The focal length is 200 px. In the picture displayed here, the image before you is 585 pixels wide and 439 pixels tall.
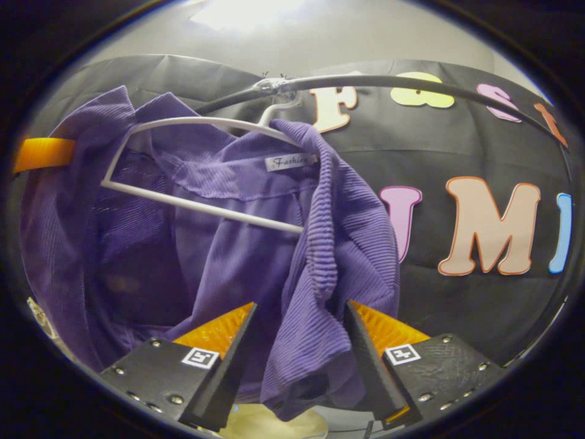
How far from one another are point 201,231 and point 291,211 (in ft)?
0.276

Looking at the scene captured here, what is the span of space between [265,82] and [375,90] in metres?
0.649

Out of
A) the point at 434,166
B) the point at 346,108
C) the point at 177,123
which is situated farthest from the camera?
the point at 346,108

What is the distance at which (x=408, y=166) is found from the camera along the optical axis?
1.539ft

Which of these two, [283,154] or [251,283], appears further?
[283,154]

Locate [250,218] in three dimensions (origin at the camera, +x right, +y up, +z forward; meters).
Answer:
(-0.032, 0.001, 0.146)

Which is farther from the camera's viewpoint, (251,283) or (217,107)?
(217,107)

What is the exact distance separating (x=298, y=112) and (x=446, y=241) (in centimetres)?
81.9

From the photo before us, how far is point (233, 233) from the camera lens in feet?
0.486

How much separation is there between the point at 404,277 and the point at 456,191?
0.974ft

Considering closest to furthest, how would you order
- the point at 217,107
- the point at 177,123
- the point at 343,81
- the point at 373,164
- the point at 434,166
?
1. the point at 177,123
2. the point at 343,81
3. the point at 217,107
4. the point at 434,166
5. the point at 373,164

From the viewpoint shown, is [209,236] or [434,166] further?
[434,166]

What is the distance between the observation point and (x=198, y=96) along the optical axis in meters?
0.614

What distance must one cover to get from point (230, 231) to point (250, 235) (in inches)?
0.64

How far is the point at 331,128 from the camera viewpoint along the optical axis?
0.654m

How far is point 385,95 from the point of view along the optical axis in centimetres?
52.3

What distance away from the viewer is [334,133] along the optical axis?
647 millimetres

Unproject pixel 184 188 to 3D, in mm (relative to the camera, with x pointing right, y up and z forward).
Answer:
(-96, 32, 153)

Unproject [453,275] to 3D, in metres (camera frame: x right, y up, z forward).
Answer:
(0.407, -0.158, 0.348)

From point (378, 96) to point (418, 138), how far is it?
10.67 inches

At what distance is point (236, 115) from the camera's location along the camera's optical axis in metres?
0.742

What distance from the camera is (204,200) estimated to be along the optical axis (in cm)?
15.4

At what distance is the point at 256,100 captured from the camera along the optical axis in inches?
31.93
